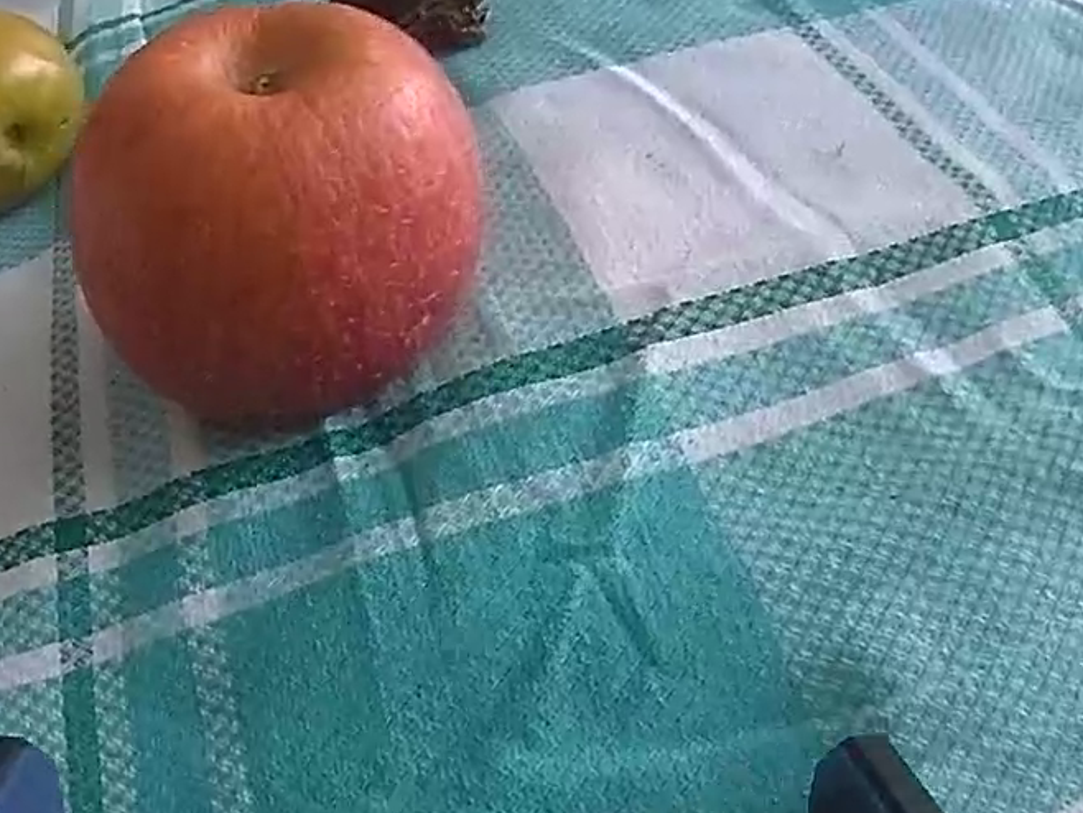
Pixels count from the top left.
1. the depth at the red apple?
13.2 cm
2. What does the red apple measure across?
6.3 cm
